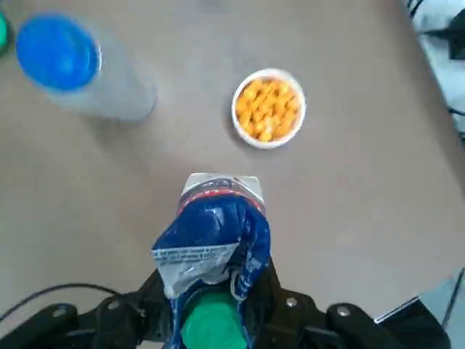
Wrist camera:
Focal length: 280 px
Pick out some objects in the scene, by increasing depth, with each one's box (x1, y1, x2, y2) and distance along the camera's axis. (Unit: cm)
- bottle with blue cap: [16, 13, 155, 121]; 23.9 cm
- white bowl: [232, 68, 306, 149]; 43.4 cm

